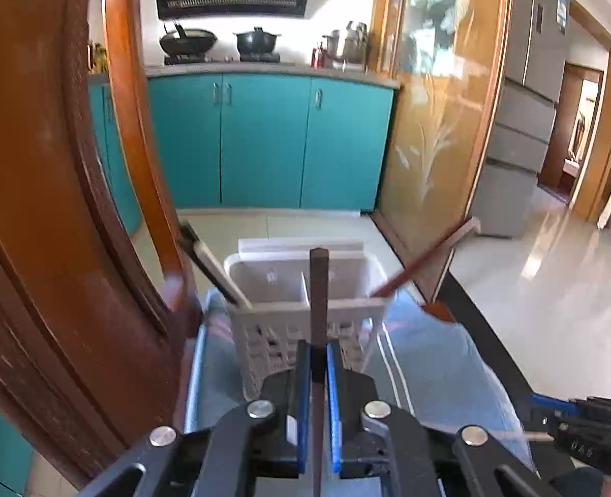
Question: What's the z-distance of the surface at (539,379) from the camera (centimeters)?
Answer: 87.1

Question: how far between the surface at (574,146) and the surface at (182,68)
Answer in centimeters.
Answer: 514.2

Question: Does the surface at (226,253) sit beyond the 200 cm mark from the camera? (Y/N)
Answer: N.

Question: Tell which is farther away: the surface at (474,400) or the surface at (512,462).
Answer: surface at (474,400)

